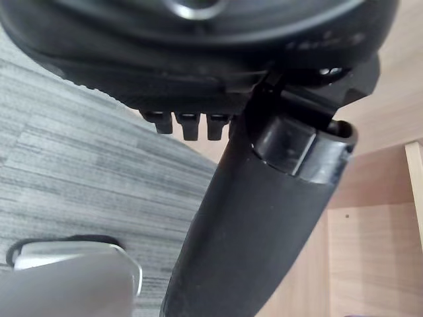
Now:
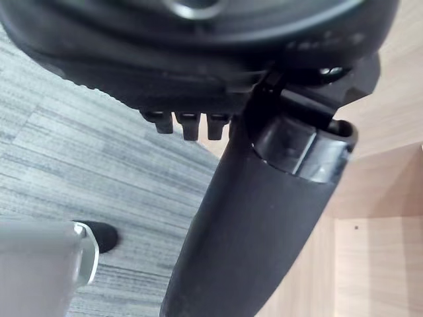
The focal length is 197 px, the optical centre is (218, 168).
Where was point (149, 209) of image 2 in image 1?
[148, 216]
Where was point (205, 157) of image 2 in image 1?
[200, 161]
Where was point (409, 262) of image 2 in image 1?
[397, 246]
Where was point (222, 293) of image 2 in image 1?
on the gripper
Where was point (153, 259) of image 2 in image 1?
[156, 265]
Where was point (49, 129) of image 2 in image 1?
[41, 147]
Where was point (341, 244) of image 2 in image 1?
[334, 232]
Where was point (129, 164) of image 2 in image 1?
[124, 174]
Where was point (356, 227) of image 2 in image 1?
[347, 216]
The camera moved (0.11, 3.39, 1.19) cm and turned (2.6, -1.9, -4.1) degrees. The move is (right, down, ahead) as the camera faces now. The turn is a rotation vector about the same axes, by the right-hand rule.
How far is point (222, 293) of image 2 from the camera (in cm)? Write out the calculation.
In image 1: it moves with the camera, so can't triangulate
Depth by eye ~ 5.9 cm
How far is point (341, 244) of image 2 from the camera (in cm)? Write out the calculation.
In image 1: (334, 232)
Lens distortion: small
With the camera's turn undone = (334, 232) rotated by (-2.6, 1.9, 4.1) degrees = (340, 252)
Parallax in y = 252 - 244 = 8 px, too small to triangulate
Depth by eye ~ 68.3 cm
